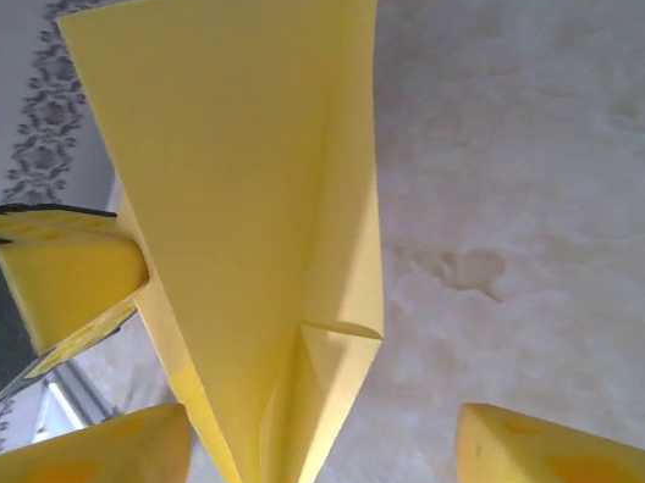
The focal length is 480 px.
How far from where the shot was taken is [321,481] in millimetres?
324

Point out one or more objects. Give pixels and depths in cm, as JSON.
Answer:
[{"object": "paper", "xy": [247, 193], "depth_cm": 13.3}]

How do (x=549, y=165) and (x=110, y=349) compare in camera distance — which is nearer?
(x=549, y=165)

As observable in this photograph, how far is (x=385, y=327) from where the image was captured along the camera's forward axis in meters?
0.31

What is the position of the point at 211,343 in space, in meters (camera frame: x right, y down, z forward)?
(-0.033, 0.030, 0.141)

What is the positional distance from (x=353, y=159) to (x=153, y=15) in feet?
0.20

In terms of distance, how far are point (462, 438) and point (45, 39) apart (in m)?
0.69

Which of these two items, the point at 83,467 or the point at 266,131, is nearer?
the point at 83,467

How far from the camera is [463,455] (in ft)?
0.30

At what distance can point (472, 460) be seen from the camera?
0.09m

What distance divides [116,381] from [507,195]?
477 mm

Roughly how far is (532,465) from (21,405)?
2.603 ft

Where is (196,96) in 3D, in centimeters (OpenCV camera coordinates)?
(-3.2, -3.7, 12.3)

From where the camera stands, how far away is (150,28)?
11.7 centimetres

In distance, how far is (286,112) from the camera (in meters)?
0.13

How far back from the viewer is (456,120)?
294 mm

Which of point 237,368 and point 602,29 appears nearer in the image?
point 237,368

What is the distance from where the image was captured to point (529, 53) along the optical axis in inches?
10.56
